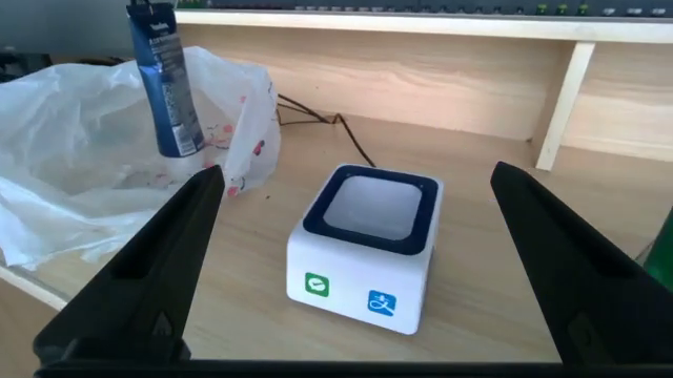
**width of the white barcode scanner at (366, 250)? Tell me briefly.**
Looks like 9.4 centimeters.

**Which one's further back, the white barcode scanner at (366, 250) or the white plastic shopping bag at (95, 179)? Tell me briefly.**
Probably the white plastic shopping bag.

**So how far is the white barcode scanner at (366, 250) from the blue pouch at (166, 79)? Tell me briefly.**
31.6 centimeters or so.

